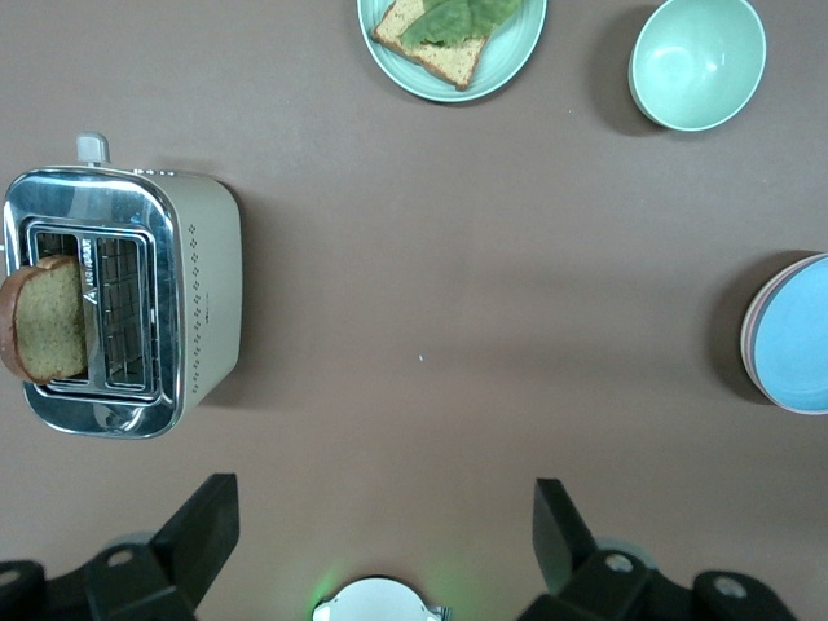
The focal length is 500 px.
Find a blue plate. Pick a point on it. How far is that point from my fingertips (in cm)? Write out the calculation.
Where the fingertips would meet: at (386, 505), depth ≈ 16.4 cm
Blue plate: at (795, 339), depth ≈ 59.1 cm
Ahead = object depth - fingertip depth = 59.1 - 16.4 = 42.7 cm
Right of the fingertips ≈ 45.9 cm
Down from the fingertips ≈ -3.4 cm
Total distance = √(ahead² + right² + down²) = √(42.7² + 45.9² + (-3.4)²) = 62.8 cm
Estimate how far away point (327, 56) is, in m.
0.555
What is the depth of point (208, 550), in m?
0.130
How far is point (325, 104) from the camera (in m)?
0.567
